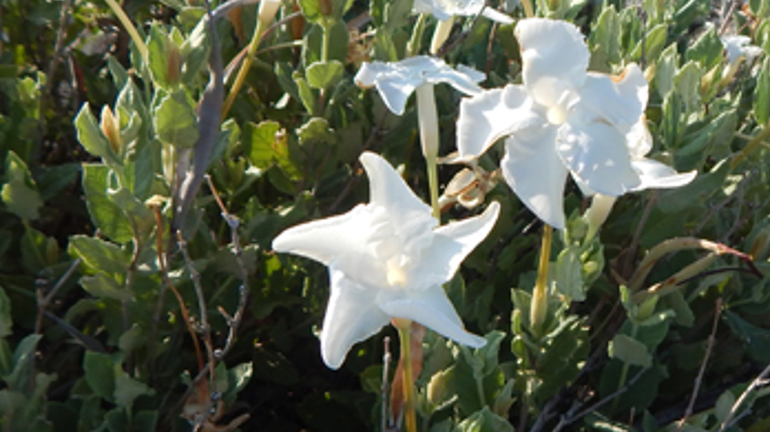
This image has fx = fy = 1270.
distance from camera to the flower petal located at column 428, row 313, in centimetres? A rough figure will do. 36 cm
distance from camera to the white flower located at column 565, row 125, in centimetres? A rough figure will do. 38 cm
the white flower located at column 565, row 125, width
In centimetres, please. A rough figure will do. 6 cm
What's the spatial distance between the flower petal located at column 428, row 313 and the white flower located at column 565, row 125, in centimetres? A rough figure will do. 7 cm
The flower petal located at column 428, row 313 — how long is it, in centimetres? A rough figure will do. 3 cm
